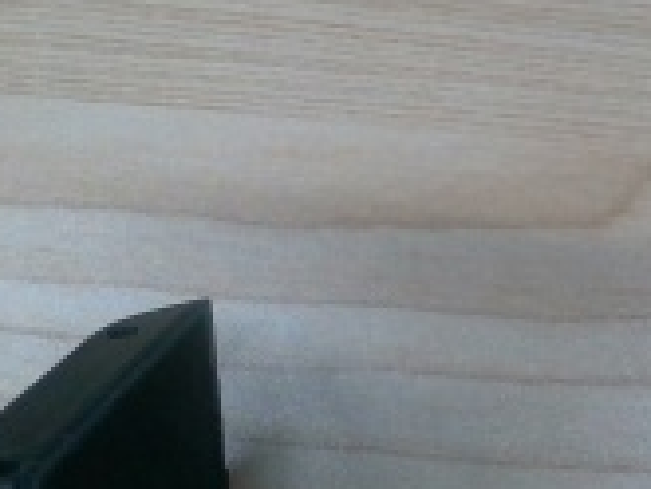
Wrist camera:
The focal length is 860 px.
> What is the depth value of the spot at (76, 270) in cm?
14.7
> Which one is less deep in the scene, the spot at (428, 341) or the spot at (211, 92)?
spot at (428, 341)
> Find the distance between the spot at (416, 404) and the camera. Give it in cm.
12.8
